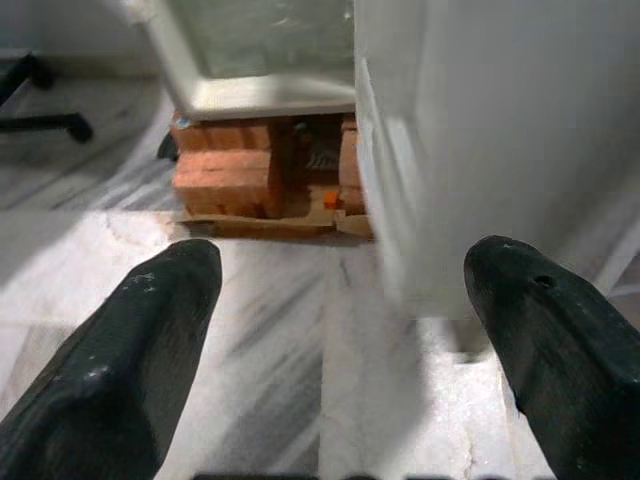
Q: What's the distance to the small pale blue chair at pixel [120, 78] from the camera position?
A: not in the image
